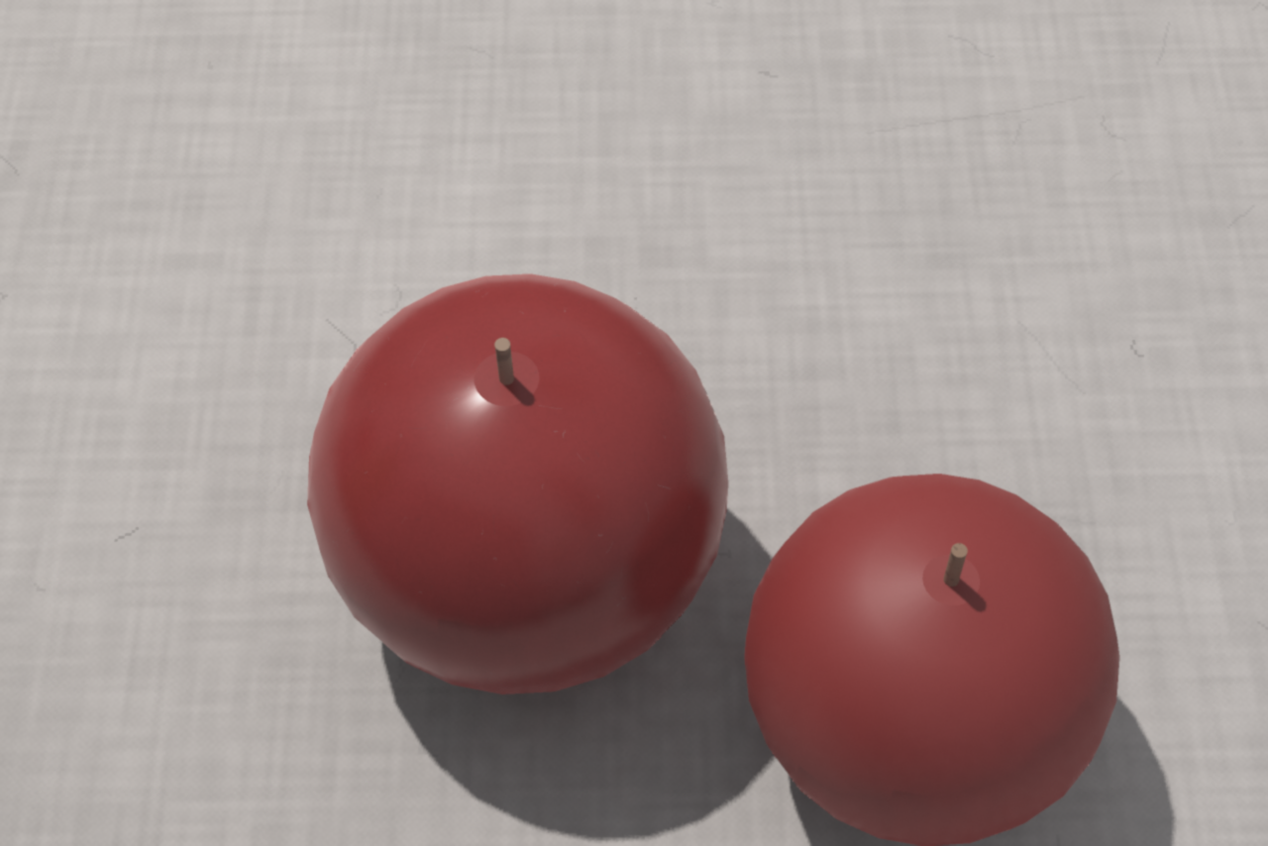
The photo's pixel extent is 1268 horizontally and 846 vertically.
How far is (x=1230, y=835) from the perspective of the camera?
1.167 feet

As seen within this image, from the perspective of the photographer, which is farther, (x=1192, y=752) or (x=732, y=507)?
(x=732, y=507)

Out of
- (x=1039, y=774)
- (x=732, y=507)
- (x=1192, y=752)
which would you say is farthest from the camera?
(x=732, y=507)

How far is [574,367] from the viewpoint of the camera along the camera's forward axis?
1.077 ft

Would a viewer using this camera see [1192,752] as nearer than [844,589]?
No

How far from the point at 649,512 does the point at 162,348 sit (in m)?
0.138

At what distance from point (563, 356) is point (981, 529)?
75 mm

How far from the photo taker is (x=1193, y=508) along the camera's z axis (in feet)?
1.283

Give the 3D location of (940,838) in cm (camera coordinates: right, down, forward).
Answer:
(5.1, 6.9, 32.8)

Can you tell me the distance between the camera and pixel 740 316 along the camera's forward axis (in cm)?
41.6

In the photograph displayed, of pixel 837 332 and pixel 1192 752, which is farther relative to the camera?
pixel 837 332

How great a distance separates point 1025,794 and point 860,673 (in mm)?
35

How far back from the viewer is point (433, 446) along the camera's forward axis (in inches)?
12.67

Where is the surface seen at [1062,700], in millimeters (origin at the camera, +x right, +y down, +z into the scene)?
(69, 45, 316)

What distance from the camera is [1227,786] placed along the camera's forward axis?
361mm

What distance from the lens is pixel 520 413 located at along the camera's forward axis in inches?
12.70

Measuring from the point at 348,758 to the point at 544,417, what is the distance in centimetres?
8.5

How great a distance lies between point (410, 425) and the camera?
0.325 metres

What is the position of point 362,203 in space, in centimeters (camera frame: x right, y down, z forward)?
(-6.0, -4.8, 43.3)

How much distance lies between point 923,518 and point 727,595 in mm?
67

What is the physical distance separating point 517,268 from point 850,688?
0.145 metres

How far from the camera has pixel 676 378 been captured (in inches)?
13.35

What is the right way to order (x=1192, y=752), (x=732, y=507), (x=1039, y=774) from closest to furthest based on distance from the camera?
(x=1039, y=774) → (x=1192, y=752) → (x=732, y=507)
